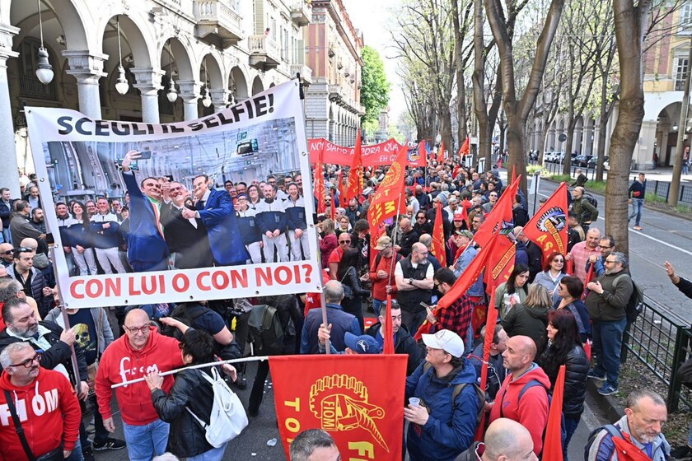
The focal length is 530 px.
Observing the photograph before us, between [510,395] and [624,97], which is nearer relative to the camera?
[510,395]

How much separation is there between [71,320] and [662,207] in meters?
24.7

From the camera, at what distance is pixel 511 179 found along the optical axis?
37.9ft

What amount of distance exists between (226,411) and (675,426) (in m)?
4.41

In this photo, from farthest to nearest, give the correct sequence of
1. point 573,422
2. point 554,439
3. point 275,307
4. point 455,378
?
1. point 275,307
2. point 573,422
3. point 455,378
4. point 554,439

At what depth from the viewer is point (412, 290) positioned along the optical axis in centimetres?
645

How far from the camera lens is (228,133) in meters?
3.66

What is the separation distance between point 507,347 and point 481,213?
649cm

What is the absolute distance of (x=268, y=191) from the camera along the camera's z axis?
142 inches

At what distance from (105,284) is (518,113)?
39.9ft

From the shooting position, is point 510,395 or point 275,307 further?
point 275,307

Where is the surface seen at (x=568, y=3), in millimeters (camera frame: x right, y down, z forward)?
(10040, -10263, 23906)

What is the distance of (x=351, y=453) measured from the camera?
3.33 metres

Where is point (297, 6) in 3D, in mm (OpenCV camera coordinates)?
(-3817, -17782, 41875)

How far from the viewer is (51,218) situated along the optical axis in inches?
139

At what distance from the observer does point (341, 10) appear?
2778 inches

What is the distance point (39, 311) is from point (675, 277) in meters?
6.95

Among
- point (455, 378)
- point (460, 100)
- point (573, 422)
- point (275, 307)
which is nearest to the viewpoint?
point (455, 378)

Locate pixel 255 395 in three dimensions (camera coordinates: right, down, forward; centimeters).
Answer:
(-97, 177, 566)

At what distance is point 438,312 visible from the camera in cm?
520

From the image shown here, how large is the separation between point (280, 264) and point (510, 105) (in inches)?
449

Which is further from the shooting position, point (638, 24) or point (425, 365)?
point (638, 24)

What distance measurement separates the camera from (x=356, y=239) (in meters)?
8.68
